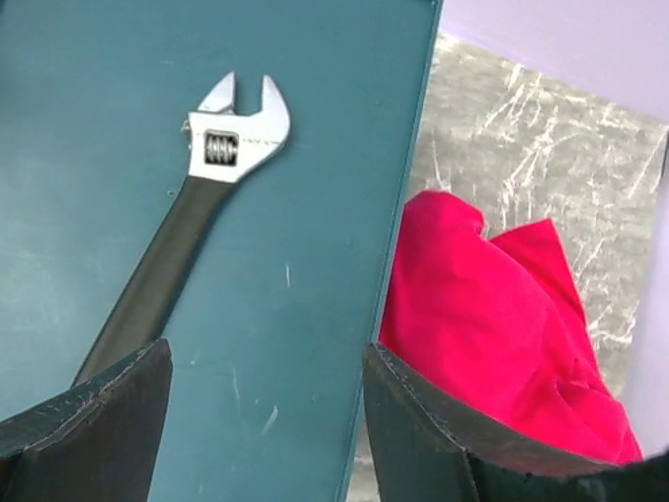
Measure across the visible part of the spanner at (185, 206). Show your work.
Real size ≈ 17.3 cm
Edge pixels: (75, 377), (269, 77)
Size in pixels = √((269 − 75)² + (377 − 77)²) = 357 px
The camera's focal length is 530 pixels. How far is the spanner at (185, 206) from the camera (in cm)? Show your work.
Distance from the camera = focal length × real size ÷ size in pixels = 530 × 17.3 ÷ 357 = 25.7 cm
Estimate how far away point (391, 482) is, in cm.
10.8
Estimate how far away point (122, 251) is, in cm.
25.4
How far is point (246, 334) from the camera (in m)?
0.257
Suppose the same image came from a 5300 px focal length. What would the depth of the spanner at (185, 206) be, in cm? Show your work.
Distance from the camera = focal length × real size ÷ size in pixels = 5300 × 17.3 ÷ 357 = 256.8 cm
